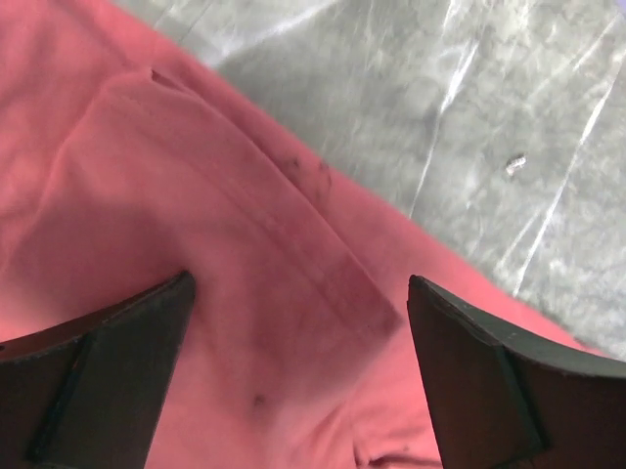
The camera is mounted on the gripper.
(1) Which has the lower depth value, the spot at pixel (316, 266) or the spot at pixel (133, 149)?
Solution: The spot at pixel (133, 149).
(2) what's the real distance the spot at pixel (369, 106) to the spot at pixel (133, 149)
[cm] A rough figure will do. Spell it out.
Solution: Nine centimetres.
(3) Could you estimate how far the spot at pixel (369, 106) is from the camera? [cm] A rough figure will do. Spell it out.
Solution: Sixteen centimetres.
